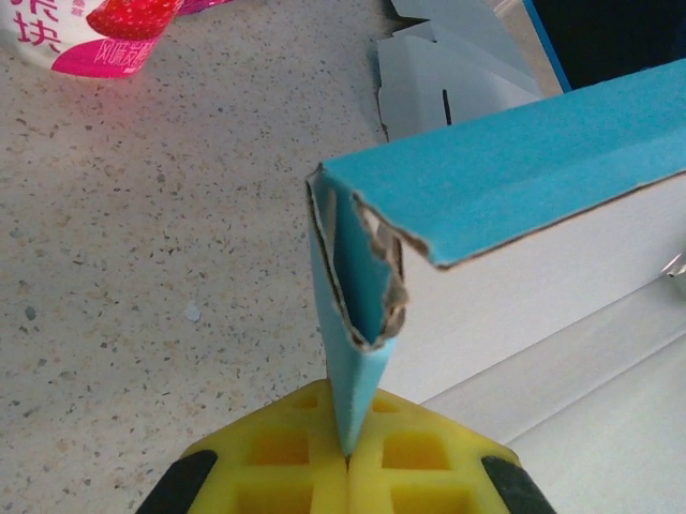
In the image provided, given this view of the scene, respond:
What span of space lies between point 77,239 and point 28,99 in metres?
0.070

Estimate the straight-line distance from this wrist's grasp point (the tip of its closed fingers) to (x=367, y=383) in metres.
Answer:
0.041

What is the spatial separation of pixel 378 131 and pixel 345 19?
108 millimetres

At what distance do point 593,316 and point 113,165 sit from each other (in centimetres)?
23.8

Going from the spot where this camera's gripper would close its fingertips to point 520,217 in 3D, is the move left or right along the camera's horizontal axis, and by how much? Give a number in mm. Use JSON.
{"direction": "right", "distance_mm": 22}

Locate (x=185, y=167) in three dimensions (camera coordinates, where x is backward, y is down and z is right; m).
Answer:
(-0.223, -0.048, -0.084)

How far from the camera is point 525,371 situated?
0.175 metres

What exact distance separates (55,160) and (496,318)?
7.82 inches

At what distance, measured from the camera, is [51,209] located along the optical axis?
0.179 m

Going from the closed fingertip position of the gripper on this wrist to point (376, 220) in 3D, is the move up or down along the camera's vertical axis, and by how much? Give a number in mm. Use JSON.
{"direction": "up", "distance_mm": 39}

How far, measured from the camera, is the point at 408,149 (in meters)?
0.064

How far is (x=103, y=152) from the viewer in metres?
0.199

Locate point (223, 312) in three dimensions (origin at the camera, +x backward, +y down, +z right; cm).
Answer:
(-21.0, 2.8, -6.0)

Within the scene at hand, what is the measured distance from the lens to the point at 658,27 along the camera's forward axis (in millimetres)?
612

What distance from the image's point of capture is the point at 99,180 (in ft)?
0.638

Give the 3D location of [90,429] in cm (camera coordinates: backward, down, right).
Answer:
(-16.3, 6.8, -9.9)

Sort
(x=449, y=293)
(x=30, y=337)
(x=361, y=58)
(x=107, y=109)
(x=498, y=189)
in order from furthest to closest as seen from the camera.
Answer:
(x=361, y=58) > (x=107, y=109) > (x=30, y=337) > (x=449, y=293) > (x=498, y=189)

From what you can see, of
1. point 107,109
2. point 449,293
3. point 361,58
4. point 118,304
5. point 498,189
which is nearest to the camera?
point 498,189

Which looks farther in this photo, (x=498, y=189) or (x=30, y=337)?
(x=30, y=337)

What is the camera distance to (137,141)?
212mm

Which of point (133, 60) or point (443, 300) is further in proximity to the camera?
point (133, 60)

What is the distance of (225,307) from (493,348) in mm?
129

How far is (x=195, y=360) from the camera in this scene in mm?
195

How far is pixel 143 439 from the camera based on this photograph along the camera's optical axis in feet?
0.565

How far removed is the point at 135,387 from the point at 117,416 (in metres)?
0.013

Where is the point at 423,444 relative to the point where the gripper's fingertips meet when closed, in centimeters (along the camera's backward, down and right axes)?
(2.3, -0.3, 1.2)

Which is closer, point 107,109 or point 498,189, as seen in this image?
point 498,189
